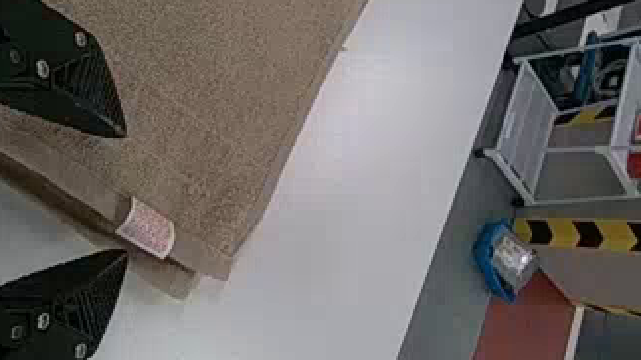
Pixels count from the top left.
How wide should I open the fingers to get around the small white fabric label? In cm, please. Digits only.
Answer:
1.8
What's the biggest dimension of the small white fabric label? In cm, please. Digits only.
Answer:
2.6
depth of the small white fabric label
In cm, please. Digits only.
Answer:
20.3
